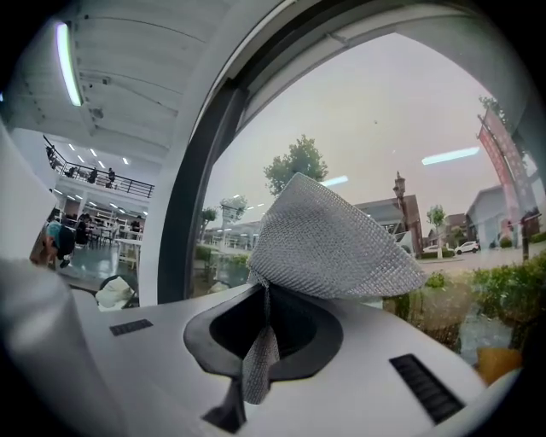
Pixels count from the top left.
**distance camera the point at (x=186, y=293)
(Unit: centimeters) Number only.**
48.0

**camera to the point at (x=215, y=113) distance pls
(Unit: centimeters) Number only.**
67.2

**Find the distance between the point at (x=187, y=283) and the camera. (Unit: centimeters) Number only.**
49.3

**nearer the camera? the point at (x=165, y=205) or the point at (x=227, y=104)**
point at (x=227, y=104)

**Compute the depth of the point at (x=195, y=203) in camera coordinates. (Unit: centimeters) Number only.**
56.5

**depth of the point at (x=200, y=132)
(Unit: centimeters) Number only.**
60.9

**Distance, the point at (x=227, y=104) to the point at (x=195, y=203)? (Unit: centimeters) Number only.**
77.5

